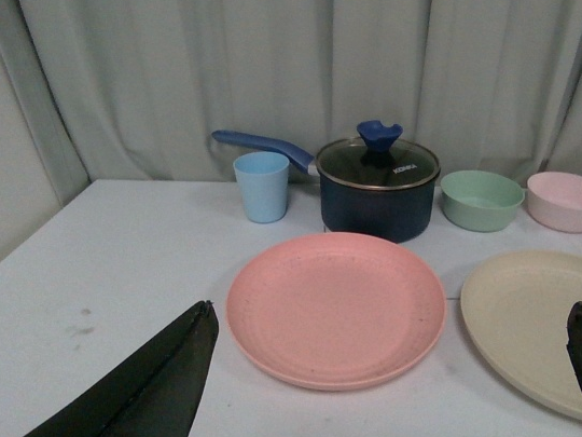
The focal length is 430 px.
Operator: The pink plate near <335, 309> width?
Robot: Around 220 mm.
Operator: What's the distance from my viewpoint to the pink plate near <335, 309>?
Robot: Around 469 mm.
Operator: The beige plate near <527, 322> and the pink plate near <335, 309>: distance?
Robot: Around 201 mm.
